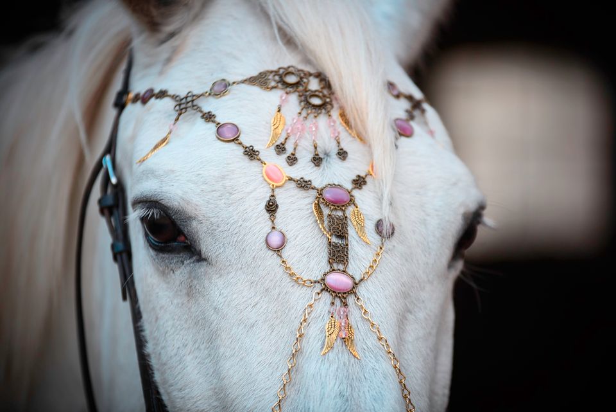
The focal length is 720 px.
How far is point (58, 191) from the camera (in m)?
0.705
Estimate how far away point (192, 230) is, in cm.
51.4
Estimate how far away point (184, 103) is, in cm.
55.5
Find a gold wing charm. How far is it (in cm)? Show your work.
Pixel: (276, 127)
Opposite edges: (269, 146), (280, 107)
Span in pixels = √((280 - 269)² + (146 - 107)²) = 41 px
True span ≈ 3.0 cm
Distance from the camera = focal length · true span / span in pixels = 720 · 3.0 / 41 = 52.7 cm
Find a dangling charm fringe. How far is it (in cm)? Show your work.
Pixel: (160, 142)
Opposite edges: (138, 164), (179, 114)
Span in pixels = √((179 - 138)² + (164 - 114)²) = 65 px
True span ≈ 4.8 cm
Distance from the camera = focal length · true span / span in pixels = 720 · 4.8 / 65 = 53.2 cm
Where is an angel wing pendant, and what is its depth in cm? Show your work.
Pixel: (330, 334)
Opposite edges: (324, 354), (333, 315)
Span in pixels = √((333 - 324)² + (354 - 315)²) = 40 px
True span ≈ 2.6 cm
Distance from the camera = focal length · true span / span in pixels = 720 · 2.6 / 40 = 46.8 cm
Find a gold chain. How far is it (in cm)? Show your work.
Pixel: (388, 353)
Opposite edges: (356, 294), (414, 411)
Span in pixels = √((414 - 356)² + (411 - 294)²) = 131 px
True span ≈ 8.8 cm
Distance from the camera = focal length · true span / span in pixels = 720 · 8.8 / 131 = 48.4 cm
